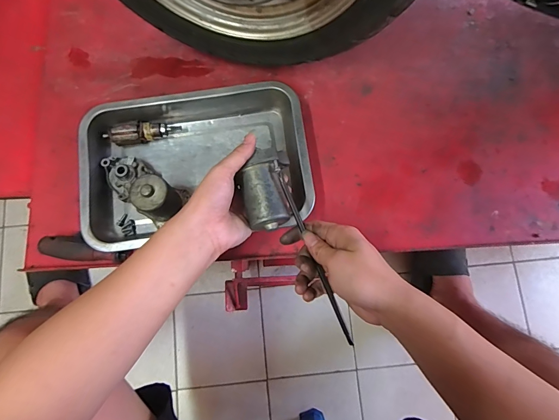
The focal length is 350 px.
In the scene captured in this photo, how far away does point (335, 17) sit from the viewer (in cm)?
42.6

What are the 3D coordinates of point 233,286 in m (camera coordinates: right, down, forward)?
(-0.091, 0.151, 0.688)

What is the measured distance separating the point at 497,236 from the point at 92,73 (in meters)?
0.669

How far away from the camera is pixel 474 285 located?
2.684ft

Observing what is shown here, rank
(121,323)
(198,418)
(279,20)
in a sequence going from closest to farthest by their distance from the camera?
(121,323), (279,20), (198,418)

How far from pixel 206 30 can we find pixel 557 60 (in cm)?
55.0

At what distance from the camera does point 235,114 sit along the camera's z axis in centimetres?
53.4

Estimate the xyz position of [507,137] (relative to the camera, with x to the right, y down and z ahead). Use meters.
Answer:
(0.350, -0.111, 0.535)

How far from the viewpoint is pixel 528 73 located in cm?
55.1

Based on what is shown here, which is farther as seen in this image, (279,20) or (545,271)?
(545,271)

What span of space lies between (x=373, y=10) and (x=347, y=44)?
0.188ft

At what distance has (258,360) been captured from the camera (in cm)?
78.4

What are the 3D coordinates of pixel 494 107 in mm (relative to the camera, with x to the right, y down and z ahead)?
(334, -159, 543)

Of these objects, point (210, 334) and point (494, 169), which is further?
point (210, 334)

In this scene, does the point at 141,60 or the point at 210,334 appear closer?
the point at 141,60

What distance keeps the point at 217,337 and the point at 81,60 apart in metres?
0.609

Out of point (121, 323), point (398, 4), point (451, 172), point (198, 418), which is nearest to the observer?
point (121, 323)

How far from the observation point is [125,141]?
510mm

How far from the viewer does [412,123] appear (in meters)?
0.535

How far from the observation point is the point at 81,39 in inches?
22.58

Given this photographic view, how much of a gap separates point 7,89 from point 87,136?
0.670 feet

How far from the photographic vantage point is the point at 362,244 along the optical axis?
1.147 ft

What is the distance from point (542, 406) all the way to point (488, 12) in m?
0.592
